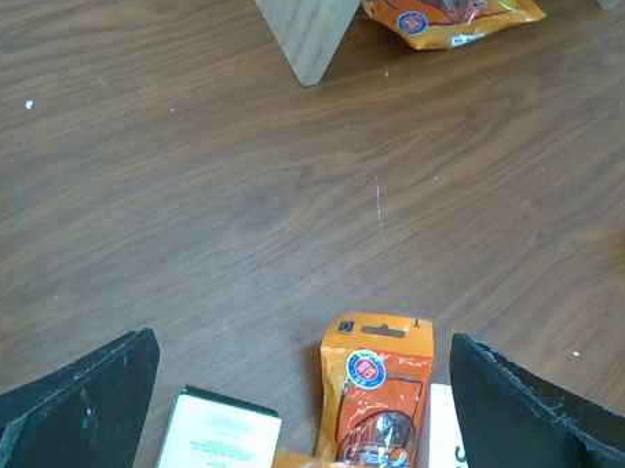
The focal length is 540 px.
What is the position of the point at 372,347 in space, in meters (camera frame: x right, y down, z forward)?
(0.037, 0.069, 0.325)

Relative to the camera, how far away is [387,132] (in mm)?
427

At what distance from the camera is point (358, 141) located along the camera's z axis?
415mm

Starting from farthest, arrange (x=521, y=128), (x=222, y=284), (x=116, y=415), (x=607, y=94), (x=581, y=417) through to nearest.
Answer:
(x=607, y=94), (x=521, y=128), (x=222, y=284), (x=116, y=415), (x=581, y=417)

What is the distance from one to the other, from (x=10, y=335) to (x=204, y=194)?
0.461 ft

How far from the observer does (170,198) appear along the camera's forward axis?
1.158 feet

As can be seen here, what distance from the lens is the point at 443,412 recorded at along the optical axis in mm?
320

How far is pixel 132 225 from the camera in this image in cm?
33.9

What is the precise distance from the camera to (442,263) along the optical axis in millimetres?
398

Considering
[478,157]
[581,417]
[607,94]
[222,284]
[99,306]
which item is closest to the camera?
[581,417]

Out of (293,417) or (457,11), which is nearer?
(293,417)

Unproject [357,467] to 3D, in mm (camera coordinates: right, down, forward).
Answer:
(25, 130, 292)

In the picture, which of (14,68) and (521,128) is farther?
(521,128)

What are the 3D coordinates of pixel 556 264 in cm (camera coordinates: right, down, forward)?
(20.0, 2.5, 43.1)

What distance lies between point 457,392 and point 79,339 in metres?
0.242

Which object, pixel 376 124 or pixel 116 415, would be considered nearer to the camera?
pixel 116 415

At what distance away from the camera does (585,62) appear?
0.538 meters

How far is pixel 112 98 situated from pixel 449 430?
0.305 metres

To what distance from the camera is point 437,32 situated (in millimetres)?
444

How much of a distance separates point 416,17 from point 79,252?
0.315 m

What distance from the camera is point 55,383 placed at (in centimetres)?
10.3

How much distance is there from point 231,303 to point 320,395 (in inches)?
3.17

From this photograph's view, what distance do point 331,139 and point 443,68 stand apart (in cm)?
14.1
